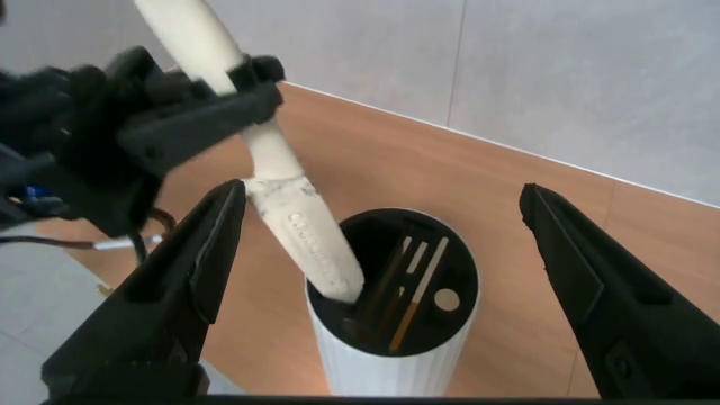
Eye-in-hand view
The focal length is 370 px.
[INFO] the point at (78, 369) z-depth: 63 millimeters
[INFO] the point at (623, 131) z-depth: 556 millimeters
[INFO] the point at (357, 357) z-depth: 263 millimeters
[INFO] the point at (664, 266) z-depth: 495 millimeters
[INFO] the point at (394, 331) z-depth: 268 millimeters
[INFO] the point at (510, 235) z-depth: 549 millimeters
